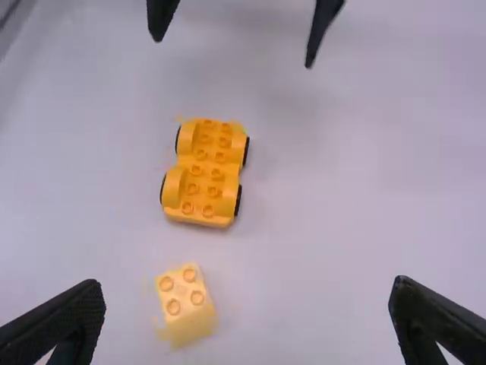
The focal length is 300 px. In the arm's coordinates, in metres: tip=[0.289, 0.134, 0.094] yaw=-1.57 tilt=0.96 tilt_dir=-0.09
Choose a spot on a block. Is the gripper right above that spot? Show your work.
Block: at (186, 305)
Where the gripper would land: (223, 324)
Offset right in the picture ~ -0.026 m
Offset up in the picture ~ 0.010 m
Picture right, in the arm's axes = (cos(yaw), sin(yaw)) = (cos(-1.57), sin(-1.57)) = (0.001, -1.000)
Picture up, in the arm's axes = (-sin(yaw), cos(yaw)) = (1.000, 0.001)
Move = offset right * picture right + offset up * picture up = -0.026 * (0.001, -1.000) + 0.010 * (1.000, 0.001) = (0.010, 0.026) m
Target = tip + move = (0.289, 0.134) + (0.010, 0.026) = (0.299, 0.160) m
Distance to move = sqrt(0.010**2 + 0.026**2) = 0.028 m
Lined up (within 0.02 m)? 0.028 >= 0.02, so no
